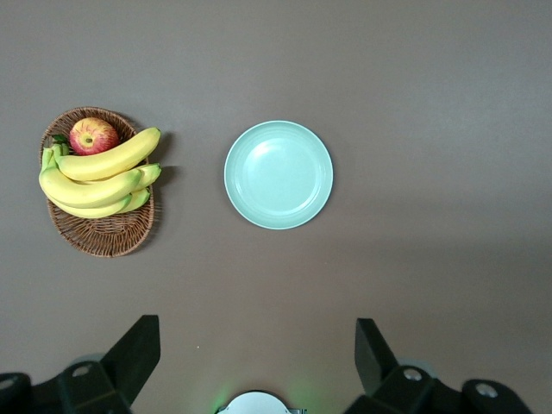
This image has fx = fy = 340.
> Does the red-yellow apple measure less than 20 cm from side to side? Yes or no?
Yes.
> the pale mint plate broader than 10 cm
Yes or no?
Yes.
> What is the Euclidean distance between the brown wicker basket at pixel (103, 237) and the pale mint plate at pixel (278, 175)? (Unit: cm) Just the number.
36.5
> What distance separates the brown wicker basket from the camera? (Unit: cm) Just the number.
65.7
